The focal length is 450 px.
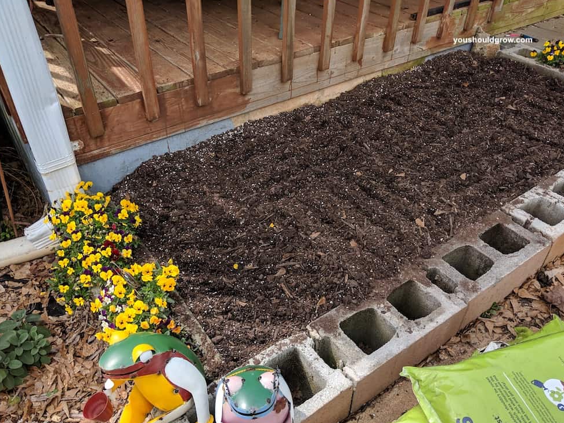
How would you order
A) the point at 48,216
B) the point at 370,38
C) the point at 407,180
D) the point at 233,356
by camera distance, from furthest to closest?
the point at 370,38
the point at 407,180
the point at 48,216
the point at 233,356

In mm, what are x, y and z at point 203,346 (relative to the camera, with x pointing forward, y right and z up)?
(2202, -383, -661)

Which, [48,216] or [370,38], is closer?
[48,216]

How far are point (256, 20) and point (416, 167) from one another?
2.10 meters

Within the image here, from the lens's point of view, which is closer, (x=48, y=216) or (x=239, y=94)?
(x=48, y=216)

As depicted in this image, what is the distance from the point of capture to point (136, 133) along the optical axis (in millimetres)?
3090

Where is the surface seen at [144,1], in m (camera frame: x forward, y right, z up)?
(4.48, -1.37, 2.09)

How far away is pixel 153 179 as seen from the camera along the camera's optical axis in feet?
10.4

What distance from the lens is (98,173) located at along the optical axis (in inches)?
121

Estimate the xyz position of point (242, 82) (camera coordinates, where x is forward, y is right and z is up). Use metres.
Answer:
(3.39, -0.30, 0.97)

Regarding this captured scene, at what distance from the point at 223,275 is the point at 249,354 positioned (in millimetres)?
534

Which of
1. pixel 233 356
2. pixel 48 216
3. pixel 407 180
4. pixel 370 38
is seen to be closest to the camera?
pixel 233 356

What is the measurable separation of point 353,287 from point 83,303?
1.49 metres

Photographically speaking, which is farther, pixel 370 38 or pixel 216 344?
pixel 370 38

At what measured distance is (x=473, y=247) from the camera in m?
2.72

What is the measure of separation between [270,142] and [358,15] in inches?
54.4

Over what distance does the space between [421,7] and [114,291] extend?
3.77 meters

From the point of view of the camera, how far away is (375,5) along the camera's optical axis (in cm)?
480

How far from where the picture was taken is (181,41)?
373 cm

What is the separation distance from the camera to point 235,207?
9.73ft

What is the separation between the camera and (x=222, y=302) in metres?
2.42

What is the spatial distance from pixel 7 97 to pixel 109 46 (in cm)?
106

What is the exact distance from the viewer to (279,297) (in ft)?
8.03
